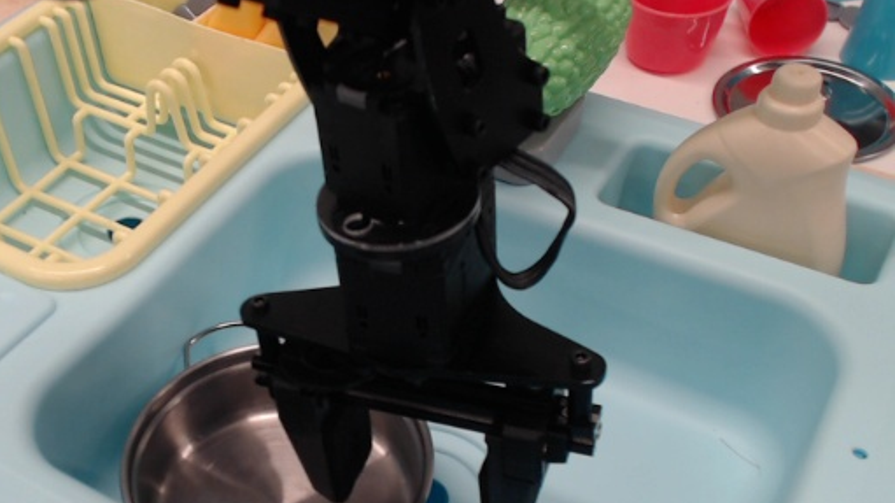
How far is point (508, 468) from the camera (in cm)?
28.5
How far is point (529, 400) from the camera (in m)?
0.28
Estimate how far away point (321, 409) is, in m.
0.30
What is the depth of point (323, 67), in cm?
24.0
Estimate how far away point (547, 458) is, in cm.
28.7
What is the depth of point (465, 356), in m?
0.28
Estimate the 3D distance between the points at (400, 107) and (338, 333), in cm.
8.3
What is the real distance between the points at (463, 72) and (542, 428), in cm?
9.5
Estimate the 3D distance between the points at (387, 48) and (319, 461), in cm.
12.9
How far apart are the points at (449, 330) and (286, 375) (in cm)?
5.6
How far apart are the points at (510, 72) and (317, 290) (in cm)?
9.6
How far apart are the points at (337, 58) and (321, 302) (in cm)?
8.1
